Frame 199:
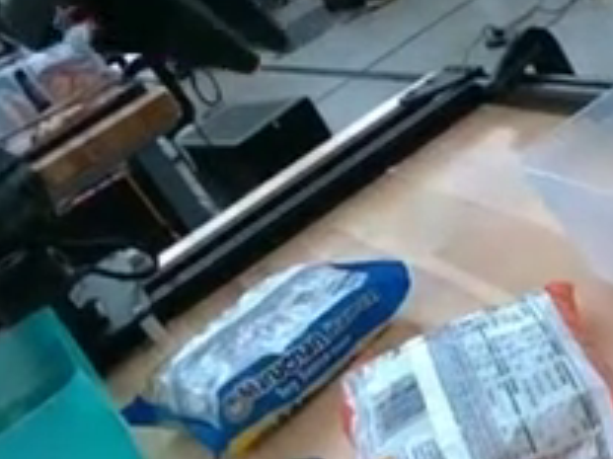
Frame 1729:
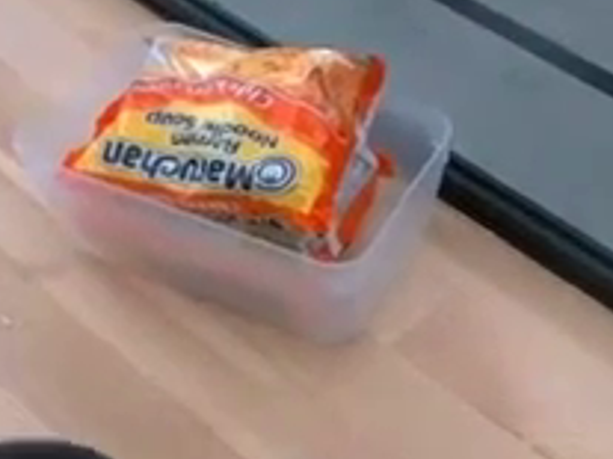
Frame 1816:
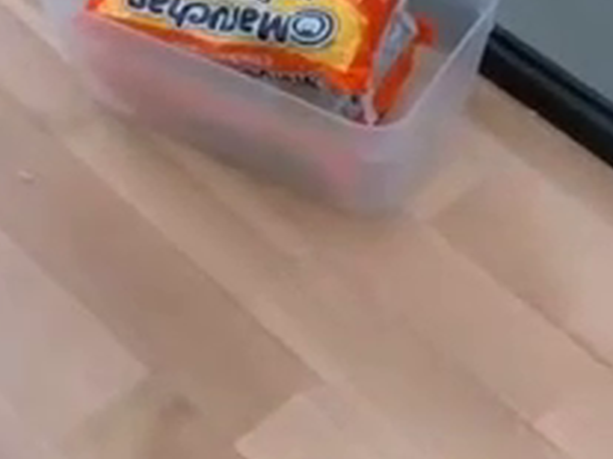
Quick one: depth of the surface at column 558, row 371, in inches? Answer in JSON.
{"answer_in": 16.2}
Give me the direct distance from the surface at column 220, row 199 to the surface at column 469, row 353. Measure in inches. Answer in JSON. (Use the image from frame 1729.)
{"answer_in": 5.6}
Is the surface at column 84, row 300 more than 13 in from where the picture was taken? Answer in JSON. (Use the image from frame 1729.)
{"answer": true}
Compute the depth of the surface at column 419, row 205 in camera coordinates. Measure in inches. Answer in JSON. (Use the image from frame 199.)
{"answer_in": 26.2}
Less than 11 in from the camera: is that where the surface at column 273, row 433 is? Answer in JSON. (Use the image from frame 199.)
{"answer": false}
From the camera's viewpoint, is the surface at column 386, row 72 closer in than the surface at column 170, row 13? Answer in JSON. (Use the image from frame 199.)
{"answer": false}
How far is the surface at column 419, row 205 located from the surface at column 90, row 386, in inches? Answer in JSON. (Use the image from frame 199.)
{"answer_in": 9.8}
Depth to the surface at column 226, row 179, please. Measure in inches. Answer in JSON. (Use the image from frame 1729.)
{"answer_in": 18.4}
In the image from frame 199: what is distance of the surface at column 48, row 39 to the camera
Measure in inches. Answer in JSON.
{"answer_in": 19.9}
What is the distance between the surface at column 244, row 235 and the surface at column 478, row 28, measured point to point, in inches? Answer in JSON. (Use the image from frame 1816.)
{"answer_in": 5.7}
